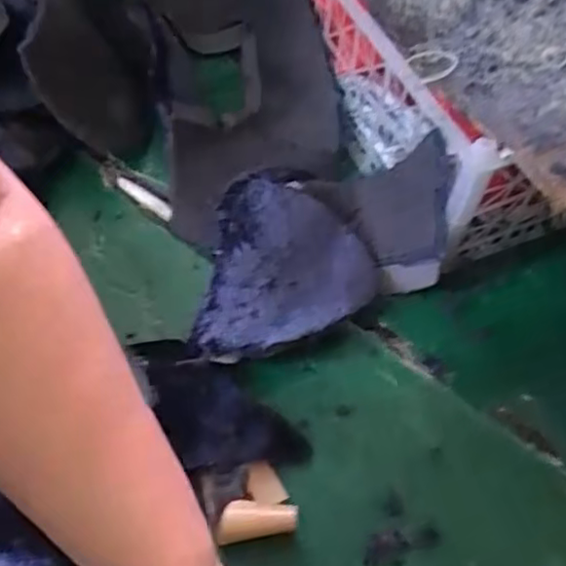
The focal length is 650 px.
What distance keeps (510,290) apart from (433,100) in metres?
0.208

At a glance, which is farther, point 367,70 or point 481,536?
point 367,70

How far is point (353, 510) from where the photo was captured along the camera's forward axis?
0.532m

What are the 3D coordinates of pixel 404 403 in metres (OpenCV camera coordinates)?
(0.109, 0.108, 0.583)

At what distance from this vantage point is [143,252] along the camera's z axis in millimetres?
671

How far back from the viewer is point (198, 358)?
579 mm

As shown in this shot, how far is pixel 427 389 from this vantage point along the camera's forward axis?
59.2 cm

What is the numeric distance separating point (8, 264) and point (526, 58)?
51.4cm

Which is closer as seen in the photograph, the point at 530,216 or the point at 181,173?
the point at 530,216

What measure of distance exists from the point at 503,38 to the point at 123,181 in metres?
0.425

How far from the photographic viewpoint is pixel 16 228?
0.920ft

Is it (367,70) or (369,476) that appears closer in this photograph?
(369,476)

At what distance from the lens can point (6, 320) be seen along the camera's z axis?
0.272m

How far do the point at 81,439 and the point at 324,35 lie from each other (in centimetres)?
57.7

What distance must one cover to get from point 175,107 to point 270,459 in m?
0.387

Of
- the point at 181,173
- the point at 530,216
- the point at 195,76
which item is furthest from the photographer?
the point at 195,76

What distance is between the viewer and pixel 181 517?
0.977 feet

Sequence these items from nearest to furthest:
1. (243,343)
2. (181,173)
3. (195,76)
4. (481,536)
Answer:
(481,536) → (243,343) → (181,173) → (195,76)

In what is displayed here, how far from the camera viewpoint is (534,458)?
0.558 m

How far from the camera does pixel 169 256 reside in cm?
66.6

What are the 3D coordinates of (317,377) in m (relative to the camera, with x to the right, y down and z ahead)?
(0.031, 0.087, 0.599)

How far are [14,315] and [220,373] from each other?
12.36 inches

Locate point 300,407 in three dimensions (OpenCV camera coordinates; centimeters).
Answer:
(1.6, 11.1, 57.9)
